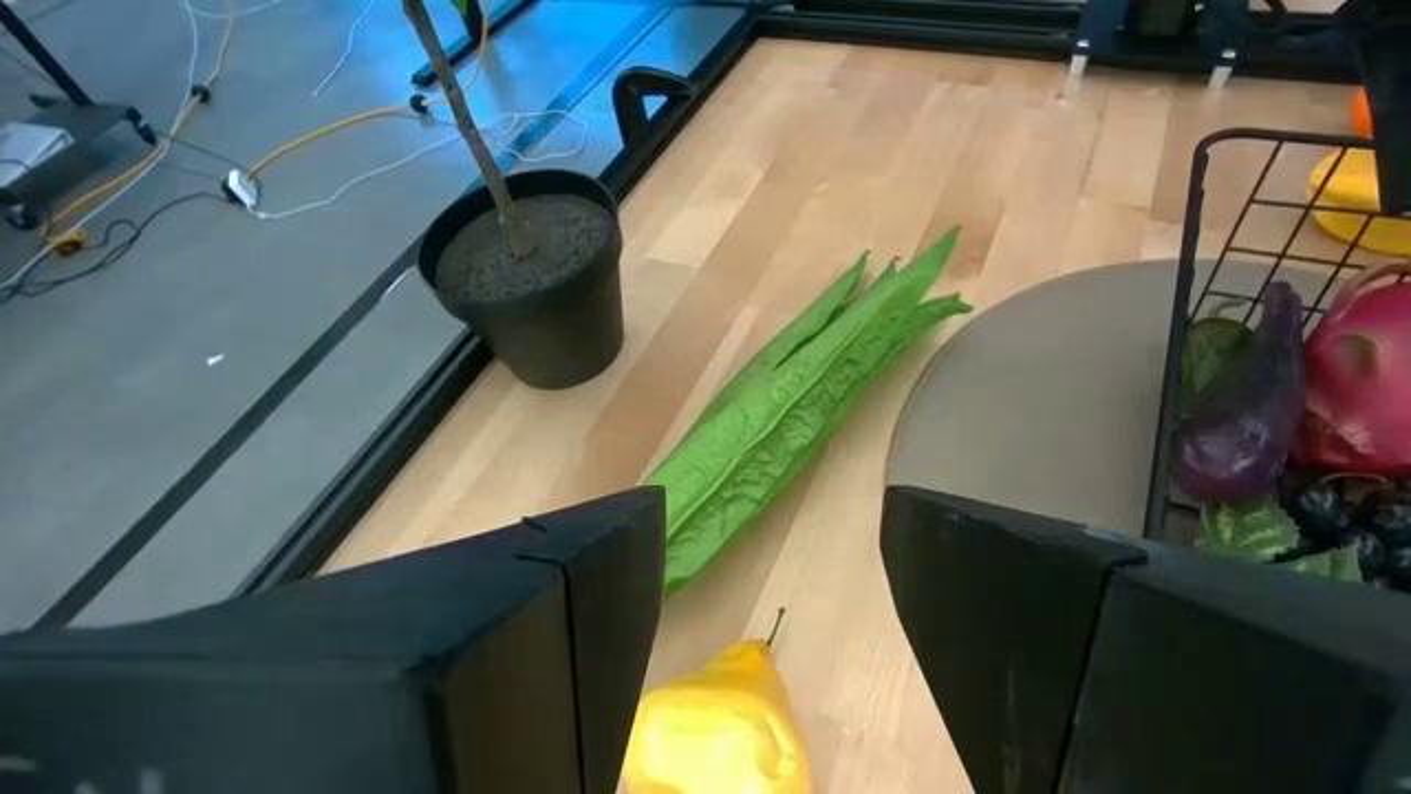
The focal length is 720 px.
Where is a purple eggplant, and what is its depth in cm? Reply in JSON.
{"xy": [1237, 428], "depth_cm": 31.1}
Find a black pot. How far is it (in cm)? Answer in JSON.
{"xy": [552, 329], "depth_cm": 44.8}
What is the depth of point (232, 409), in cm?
179.7
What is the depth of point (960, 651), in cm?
8.5
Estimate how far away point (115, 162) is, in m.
2.809
